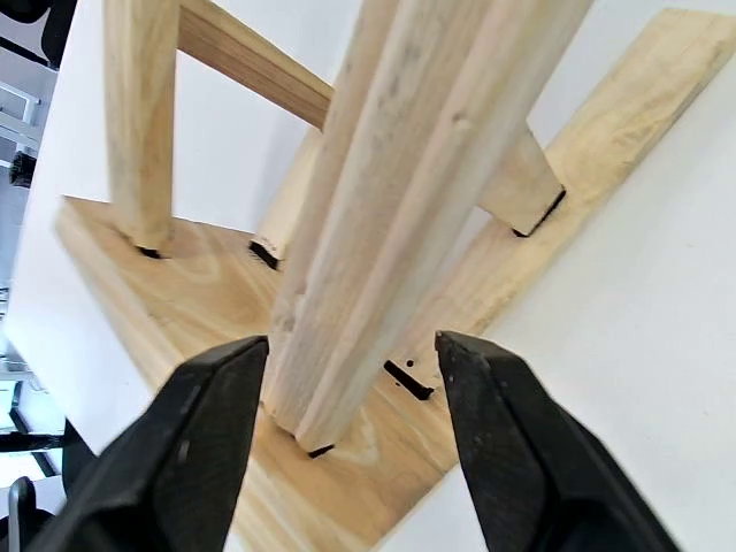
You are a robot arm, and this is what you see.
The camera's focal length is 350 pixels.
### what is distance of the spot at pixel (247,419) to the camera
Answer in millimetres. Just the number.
86

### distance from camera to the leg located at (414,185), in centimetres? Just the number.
7.9

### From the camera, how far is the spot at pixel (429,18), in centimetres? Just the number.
6.6

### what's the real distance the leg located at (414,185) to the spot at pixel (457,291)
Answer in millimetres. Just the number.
104

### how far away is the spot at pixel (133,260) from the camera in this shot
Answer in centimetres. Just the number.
15.7

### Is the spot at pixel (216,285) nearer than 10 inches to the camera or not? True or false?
true

